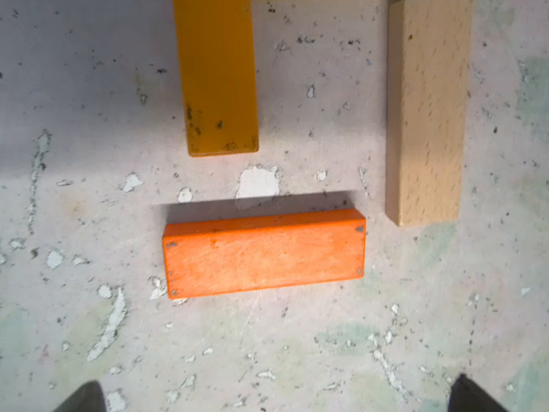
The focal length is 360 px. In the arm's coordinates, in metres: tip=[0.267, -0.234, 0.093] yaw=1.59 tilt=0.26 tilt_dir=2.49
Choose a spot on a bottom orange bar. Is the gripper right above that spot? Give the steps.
Bottom orange bar: pixel (264, 252)
Going straight down, the gripper lands at: (250, 261)
Offset right in the picture ≈ 0.006 m
Offset up in the picture ≈ 0.003 m
Picture right, in the arm's axes = (cos(yaw), sin(yaw)) = (cos(1.59), sin(1.59)) = (-0.019, 1.000)
Picture up, in the arm's axes = (-sin(yaw), cos(yaw)) = (-1.000, -0.019)
Move = offset right * picture right + offset up * picture up = 0.006 * (-0.019, 1.000) + 0.003 * (-1.000, -0.019) = (-0.003, 0.006) m
Target = tip + move = (0.267, -0.234) + (-0.003, 0.006) = (0.264, -0.228) m
Distance to move = sqrt((-0.003)^2 + 0.006^2) = 0.007 m
Lined up (within 0.02 m)? 0.007 < 0.02, so yes
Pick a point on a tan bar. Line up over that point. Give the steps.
Tan bar: pixel (426, 106)
Going straight down, the gripper lands at: (250, 261)
Offset right in the picture ≈ 0.075 m
Offset up in the picture ≈ 0.062 m
Picture right, in the arm's axes = (cos(yaw), sin(yaw)) = (cos(1.59), sin(1.59)) = (-0.019, 1.000)
Picture up, in the arm's axes = (-sin(yaw), cos(yaw)) = (-1.000, -0.019)
Move = offset right * picture right + offset up * picture up = 0.075 * (-0.019, 1.000) + 0.062 * (-1.000, -0.019) = (-0.063, 0.074) m
Target = tip + move = (0.267, -0.234) + (-0.063, 0.074) = (0.204, -0.160) m
Distance to move = sqrt((-0.063)^2 + 0.074^2) = 0.097 m
Lined up before the move (within 0.02 m)? 0.097 >= 0.02, so no
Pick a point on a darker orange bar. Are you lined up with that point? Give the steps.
Darker orange bar: pixel (215, 17)
Going straight down, the gripper lands at: (250, 261)
Offset right in the picture ≈ -0.010 m
Offset up in the picture ≈ 0.092 m
Picture right, in the arm's axes = (cos(yaw), sin(yaw)) = (cos(1.59), sin(1.59)) = (-0.019, 1.000)
Picture up, in the arm's axes = (-sin(yaw), cos(yaw)) = (-1.000, -0.019)
Move = offset right * picture right + offset up * picture up = -0.010 * (-0.019, 1.000) + 0.092 * (-1.000, -0.019) = (-0.092, -0.012) m
Target = tip + move = (0.267, -0.234) + (-0.092, -0.012) = (0.175, -0.246) m
Distance to move = sqrt((-0.092)^2 + (-0.012)^2) = 0.093 m
Lined up (within 0.02 m)? 0.093 >= 0.02, so no
